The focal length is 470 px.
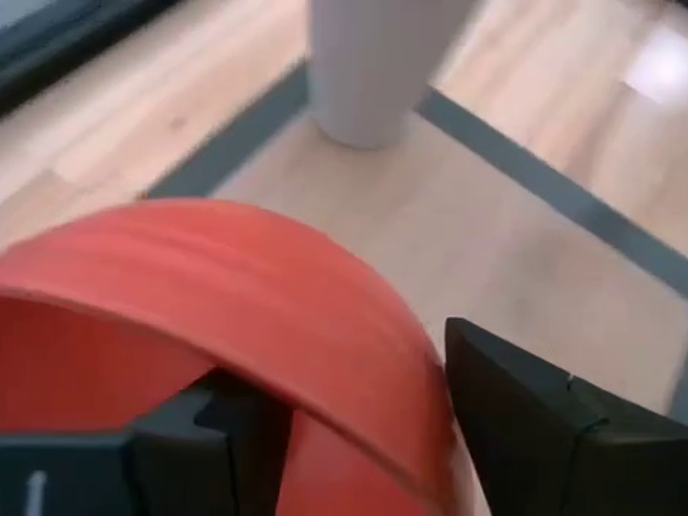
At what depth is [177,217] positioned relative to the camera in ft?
0.30

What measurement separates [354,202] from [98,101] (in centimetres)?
15.1

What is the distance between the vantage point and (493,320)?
234 millimetres

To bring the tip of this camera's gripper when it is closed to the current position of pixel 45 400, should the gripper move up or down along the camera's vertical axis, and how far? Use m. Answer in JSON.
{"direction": "down", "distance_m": 0.019}

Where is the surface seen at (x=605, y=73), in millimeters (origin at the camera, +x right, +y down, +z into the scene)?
(180, -127, 323)

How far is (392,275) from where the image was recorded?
23.4 centimetres

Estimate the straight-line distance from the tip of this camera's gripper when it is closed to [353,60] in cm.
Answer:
14.1

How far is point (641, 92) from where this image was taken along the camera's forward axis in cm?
32.1

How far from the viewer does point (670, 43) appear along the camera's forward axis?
13.68 inches

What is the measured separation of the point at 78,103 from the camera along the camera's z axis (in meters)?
0.25

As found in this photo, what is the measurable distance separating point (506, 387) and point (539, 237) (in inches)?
7.96

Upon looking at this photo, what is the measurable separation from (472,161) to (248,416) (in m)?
0.24

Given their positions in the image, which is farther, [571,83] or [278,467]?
[571,83]

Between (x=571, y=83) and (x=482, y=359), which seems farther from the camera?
(x=571, y=83)

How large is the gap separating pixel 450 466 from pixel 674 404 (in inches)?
8.21

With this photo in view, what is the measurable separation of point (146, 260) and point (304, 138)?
0.641 feet

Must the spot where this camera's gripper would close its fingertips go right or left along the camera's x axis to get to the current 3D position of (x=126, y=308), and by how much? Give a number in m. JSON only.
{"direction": "left", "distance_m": 0.039}

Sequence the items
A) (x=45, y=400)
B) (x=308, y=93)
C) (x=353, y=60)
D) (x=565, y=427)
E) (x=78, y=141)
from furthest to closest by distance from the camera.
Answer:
1. (x=308, y=93)
2. (x=78, y=141)
3. (x=353, y=60)
4. (x=45, y=400)
5. (x=565, y=427)

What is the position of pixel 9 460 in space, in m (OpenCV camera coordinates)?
(-0.025, 0.015, 0.033)

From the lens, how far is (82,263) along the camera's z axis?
2.94 inches

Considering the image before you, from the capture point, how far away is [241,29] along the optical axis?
0.28 meters

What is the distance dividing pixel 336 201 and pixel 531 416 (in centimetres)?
18.8

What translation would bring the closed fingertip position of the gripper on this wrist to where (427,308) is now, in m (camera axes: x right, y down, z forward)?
(0.034, 0.005, 0.121)

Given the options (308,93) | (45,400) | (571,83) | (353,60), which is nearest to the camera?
(45,400)

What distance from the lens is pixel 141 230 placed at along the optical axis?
0.278 feet

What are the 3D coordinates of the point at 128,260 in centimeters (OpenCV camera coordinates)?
(-3.6, 0.0, 7.6)

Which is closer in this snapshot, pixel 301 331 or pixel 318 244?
pixel 301 331
